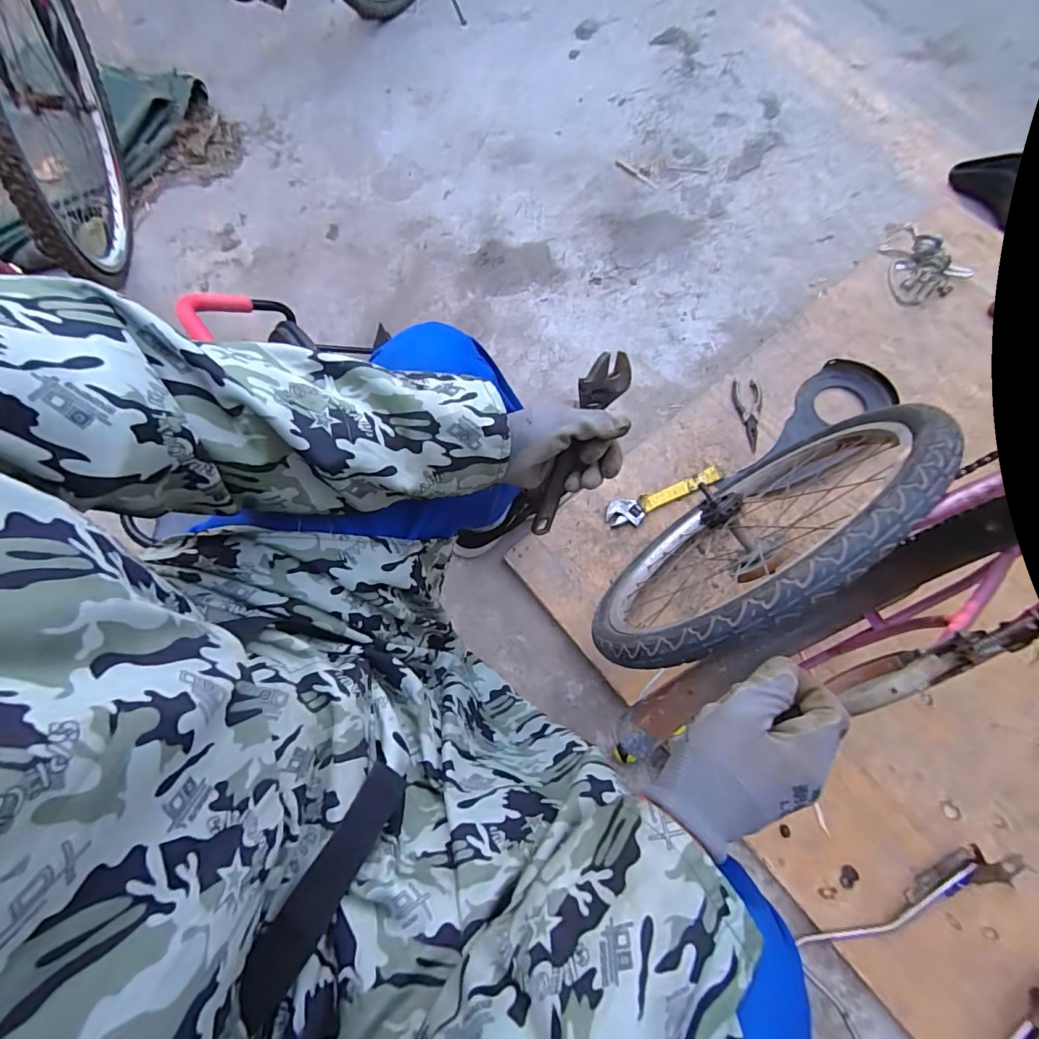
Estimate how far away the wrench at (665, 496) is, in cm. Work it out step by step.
Edges: (605, 519), (721, 477)
Actual span parallel to the image plane ≈ 23.0 cm
Span in the image = sqrt((721 - 605)^2 + (519 - 477)^2) = 123 px
Focal length ≈ 490 px
Depth = focal length * actual span / span in the image = 490 * 23.0 / 123 = 91.6 cm
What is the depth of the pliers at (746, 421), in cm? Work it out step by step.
Edges: (752, 379), (752, 454)
Actual span parallel to the image plane ≈ 14.8 cm
Span in the image = 454 - 379 = 75 px
Depth = focal length * actual span / span in the image = 490 * 14.8 / 75 = 96.7 cm
